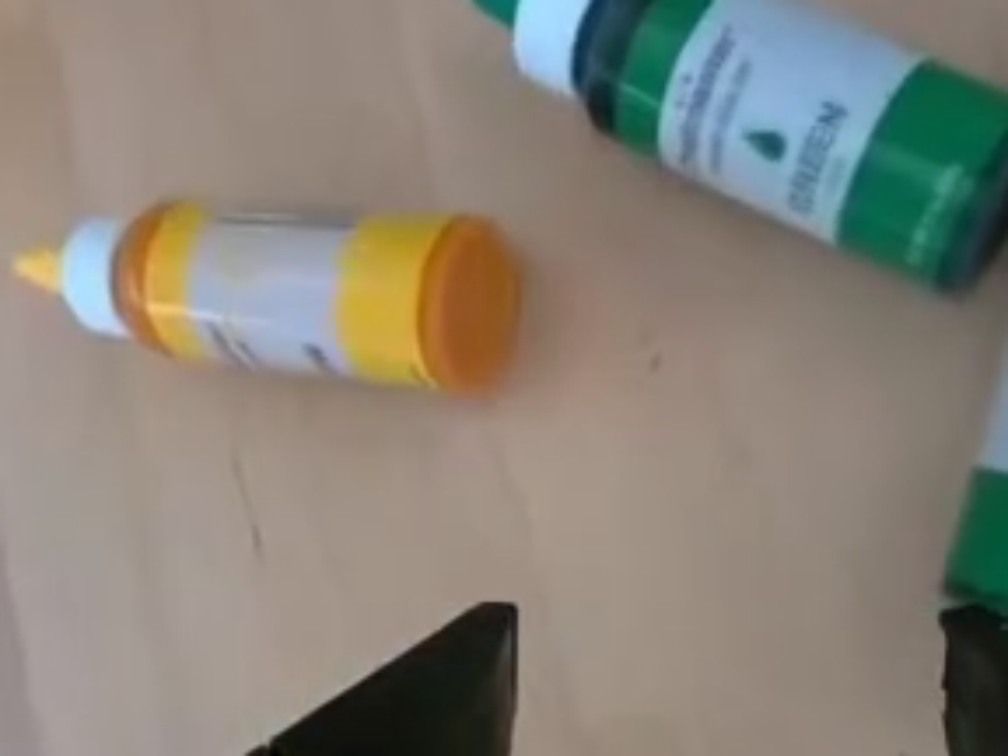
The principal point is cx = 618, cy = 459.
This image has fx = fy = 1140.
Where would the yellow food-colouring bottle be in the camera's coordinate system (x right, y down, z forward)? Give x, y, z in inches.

[-1.7, -1.2, 8.2]

